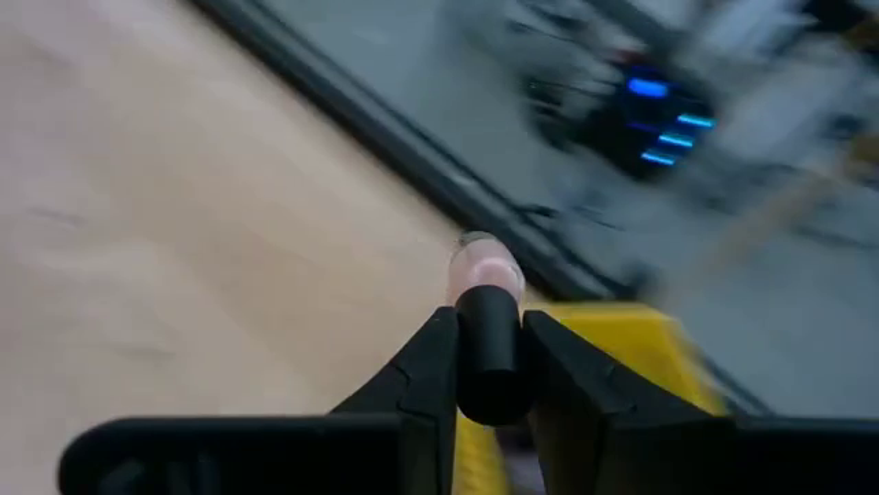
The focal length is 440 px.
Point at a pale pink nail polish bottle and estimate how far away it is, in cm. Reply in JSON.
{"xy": [484, 275], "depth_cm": 11.5}
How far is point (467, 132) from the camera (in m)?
1.563
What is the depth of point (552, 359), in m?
0.077
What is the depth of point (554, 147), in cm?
167.4
